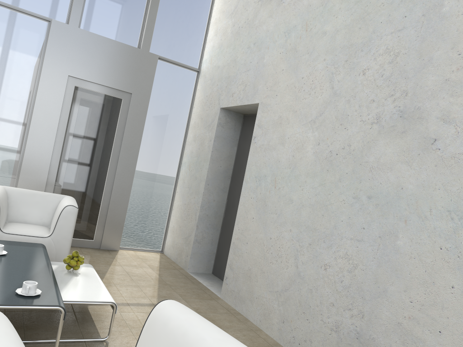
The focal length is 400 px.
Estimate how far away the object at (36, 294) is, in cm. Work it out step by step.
Edge pixels: (15, 291), (41, 292)
True size ≈ 14.6 cm
Size in the image = √((41 - 15)² + (292 - 291)²) = 26 px
Depth = focal length · true size / size in the image = 400 · 14.6 / 26 = 224.6 cm
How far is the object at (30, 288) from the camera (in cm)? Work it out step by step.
Edge pixels: (21, 287), (37, 287)
True size ≈ 8.5 cm
Size in the image = 37 - 21 = 16 px
Depth = focal length · true size / size in the image = 400 · 8.5 / 16 = 212.5 cm
